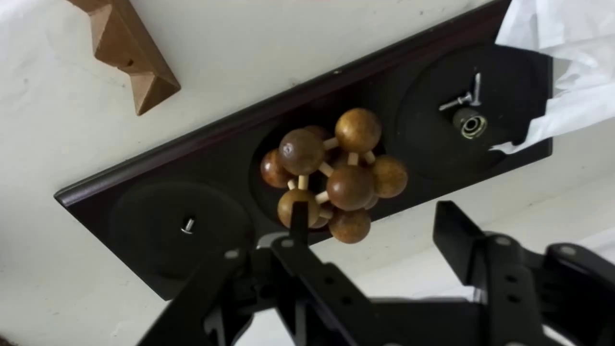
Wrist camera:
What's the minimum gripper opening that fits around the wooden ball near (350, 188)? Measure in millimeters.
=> 24mm
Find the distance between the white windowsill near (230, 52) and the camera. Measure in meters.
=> 0.18m
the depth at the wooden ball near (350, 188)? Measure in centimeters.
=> 17cm
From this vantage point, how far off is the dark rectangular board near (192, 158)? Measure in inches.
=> 8in
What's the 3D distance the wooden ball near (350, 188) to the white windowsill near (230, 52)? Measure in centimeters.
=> 9cm
